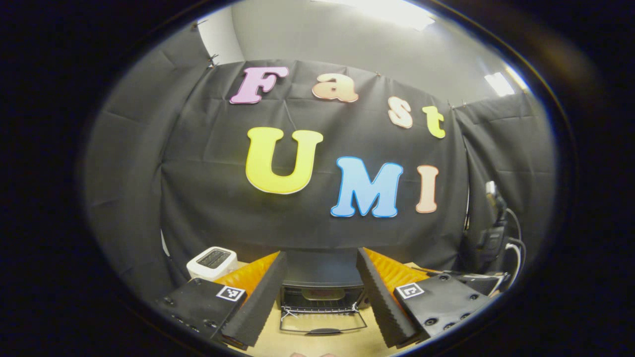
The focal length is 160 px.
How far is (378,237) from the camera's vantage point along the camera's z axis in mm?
738

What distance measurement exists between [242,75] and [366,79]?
77.8cm

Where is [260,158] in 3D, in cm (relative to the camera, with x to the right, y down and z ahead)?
(-25.6, -11.5, 68.0)

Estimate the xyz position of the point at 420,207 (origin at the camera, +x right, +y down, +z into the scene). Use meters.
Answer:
(0.602, 0.176, 0.769)

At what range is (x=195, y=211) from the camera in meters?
0.622

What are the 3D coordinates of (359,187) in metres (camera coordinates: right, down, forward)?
(0.202, 0.034, 0.731)

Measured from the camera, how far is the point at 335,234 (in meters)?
0.721

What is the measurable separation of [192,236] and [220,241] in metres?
0.187

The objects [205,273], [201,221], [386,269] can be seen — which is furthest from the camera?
[201,221]

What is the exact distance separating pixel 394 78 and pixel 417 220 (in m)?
1.158

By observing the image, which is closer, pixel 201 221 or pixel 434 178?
pixel 201 221

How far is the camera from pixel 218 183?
64.4 centimetres

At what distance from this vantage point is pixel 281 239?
68.8 centimetres

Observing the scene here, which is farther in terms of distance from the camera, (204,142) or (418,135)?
(418,135)

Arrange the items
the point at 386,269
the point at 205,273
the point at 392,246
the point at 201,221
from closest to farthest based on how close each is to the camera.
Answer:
the point at 386,269
the point at 205,273
the point at 201,221
the point at 392,246

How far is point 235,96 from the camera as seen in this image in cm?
69.1

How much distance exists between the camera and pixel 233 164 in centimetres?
66.3

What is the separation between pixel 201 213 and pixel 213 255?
28.4 cm

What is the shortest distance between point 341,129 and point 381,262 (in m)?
0.727

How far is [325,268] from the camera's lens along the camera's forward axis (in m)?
0.464

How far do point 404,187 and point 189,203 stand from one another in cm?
113.4

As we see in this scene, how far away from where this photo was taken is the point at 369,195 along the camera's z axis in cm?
73.6
